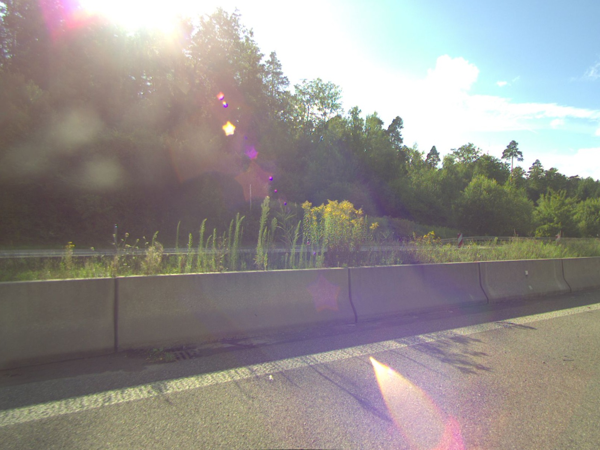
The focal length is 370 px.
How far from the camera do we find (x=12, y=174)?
2091 centimetres

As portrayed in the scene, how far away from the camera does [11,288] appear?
3940 mm

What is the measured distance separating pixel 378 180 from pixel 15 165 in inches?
1919

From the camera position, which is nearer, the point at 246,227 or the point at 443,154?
the point at 246,227

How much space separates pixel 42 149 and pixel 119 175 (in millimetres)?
4689

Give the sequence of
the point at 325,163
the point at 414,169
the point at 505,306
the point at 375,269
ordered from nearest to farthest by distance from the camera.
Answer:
the point at 375,269
the point at 505,306
the point at 325,163
the point at 414,169

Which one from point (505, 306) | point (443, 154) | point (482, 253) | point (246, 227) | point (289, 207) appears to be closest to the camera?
point (505, 306)

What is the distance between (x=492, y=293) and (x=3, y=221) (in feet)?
83.4

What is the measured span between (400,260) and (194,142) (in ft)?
87.7

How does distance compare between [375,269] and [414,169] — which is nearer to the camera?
[375,269]

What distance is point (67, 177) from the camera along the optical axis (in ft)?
74.9

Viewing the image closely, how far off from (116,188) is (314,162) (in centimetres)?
3600

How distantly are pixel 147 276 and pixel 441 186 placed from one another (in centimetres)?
7263

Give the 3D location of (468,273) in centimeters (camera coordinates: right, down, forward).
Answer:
(356, 98, 779)

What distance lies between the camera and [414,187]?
61490mm

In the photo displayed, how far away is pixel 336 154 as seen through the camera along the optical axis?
2190 inches

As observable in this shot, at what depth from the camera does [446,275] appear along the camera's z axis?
7430mm

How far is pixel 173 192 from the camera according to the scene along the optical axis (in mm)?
27742

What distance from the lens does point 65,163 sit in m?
22.7

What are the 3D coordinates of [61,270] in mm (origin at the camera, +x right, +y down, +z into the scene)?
(-3173, 582, 4909)

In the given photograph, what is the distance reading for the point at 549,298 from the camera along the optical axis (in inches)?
319

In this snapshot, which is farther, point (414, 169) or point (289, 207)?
point (414, 169)

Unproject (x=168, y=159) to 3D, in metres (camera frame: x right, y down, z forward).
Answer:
(-9.48, -4.53, 26.64)
